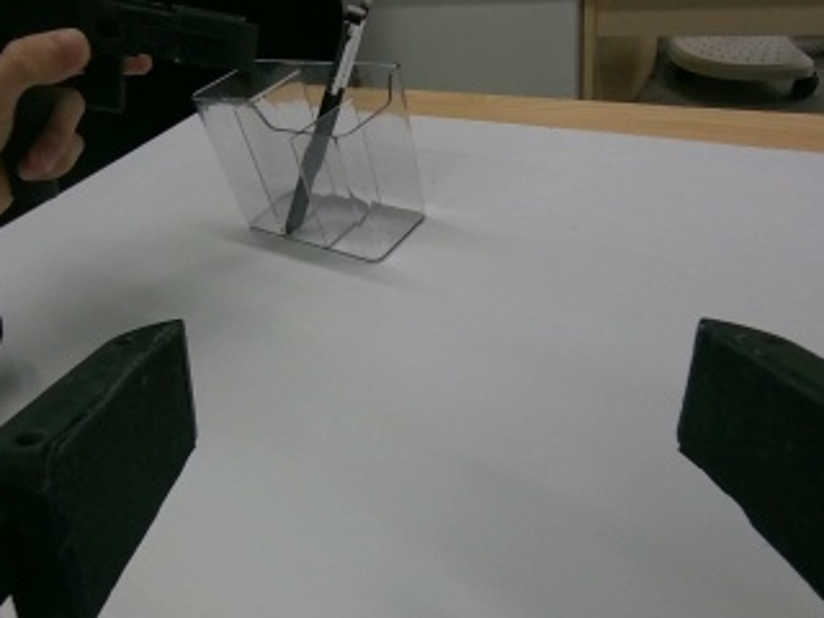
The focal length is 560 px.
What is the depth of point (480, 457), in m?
0.23
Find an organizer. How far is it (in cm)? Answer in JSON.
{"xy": [343, 153], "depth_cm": 29.9}
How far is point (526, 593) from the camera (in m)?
0.19
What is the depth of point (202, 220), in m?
0.44
